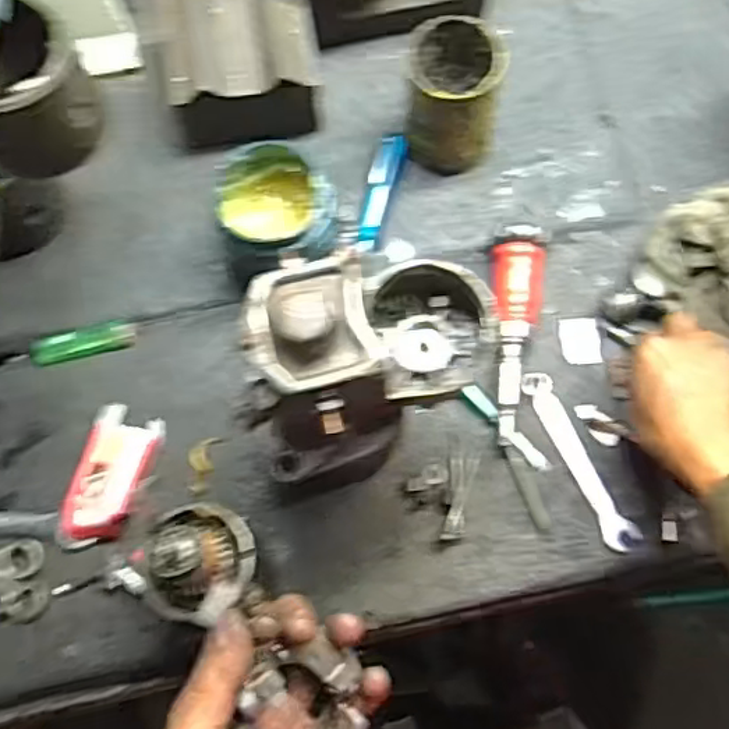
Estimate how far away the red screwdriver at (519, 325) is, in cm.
64.1
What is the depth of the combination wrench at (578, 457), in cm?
63.2
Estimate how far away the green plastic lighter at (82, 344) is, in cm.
65.8
